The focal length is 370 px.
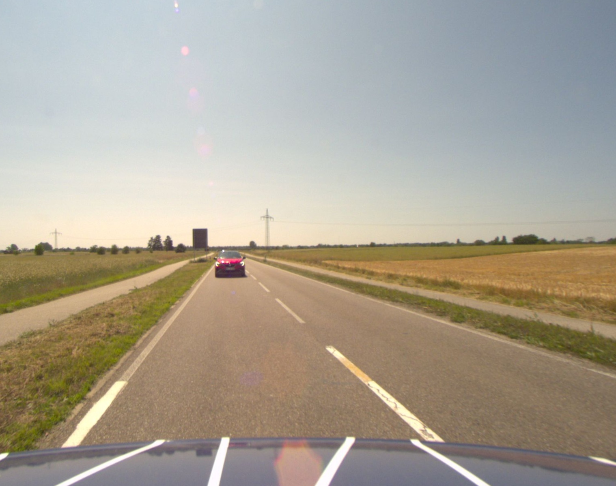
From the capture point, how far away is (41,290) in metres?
15.2

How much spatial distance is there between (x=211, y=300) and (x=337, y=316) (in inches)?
187

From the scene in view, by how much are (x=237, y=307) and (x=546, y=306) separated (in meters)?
11.3

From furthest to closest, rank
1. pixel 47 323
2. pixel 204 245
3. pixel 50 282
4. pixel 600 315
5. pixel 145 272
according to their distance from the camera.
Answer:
pixel 204 245 → pixel 145 272 → pixel 50 282 → pixel 600 315 → pixel 47 323

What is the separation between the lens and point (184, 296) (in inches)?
511

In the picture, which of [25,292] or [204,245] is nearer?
[25,292]

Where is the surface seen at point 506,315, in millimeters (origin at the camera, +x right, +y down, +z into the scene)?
(5837, 2252, 13047)

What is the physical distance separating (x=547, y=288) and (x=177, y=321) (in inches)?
577

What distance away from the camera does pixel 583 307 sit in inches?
564

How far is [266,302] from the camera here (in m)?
11.6

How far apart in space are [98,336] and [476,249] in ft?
271

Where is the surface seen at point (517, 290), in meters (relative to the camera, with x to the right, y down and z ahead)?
(8.04, 1.93, 17.10)

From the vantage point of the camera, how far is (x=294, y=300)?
12153mm

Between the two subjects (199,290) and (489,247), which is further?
(489,247)

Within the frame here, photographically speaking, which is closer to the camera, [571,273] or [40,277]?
[40,277]

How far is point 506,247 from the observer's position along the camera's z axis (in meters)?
87.2

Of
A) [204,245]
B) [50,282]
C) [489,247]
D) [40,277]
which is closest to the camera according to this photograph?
[40,277]

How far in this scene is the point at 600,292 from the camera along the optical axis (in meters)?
14.9

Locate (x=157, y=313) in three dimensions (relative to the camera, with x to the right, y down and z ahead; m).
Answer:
(-3.98, 1.84, 8.98)

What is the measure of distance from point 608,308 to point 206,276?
17.9 metres

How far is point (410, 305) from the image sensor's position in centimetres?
1125

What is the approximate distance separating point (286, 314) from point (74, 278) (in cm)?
1640

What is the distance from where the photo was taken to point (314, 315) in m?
9.32
